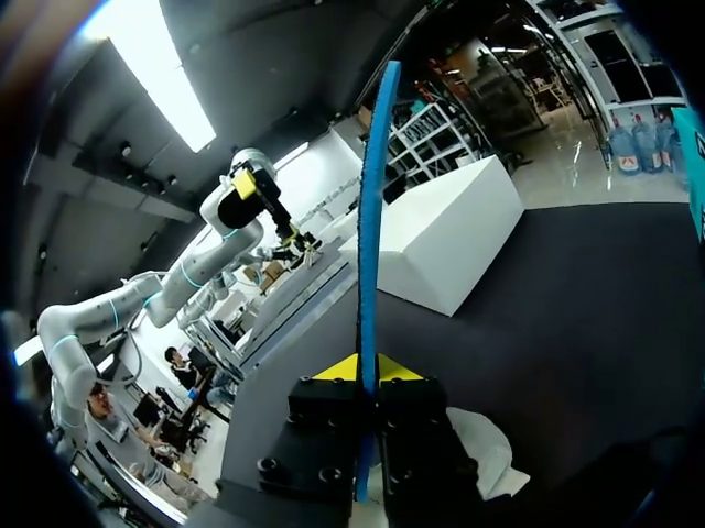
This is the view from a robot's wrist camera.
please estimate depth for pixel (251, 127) 10.9 feet
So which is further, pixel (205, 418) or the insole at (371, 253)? pixel (205, 418)
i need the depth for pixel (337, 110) 13.5 feet
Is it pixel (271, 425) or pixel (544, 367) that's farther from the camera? pixel (271, 425)
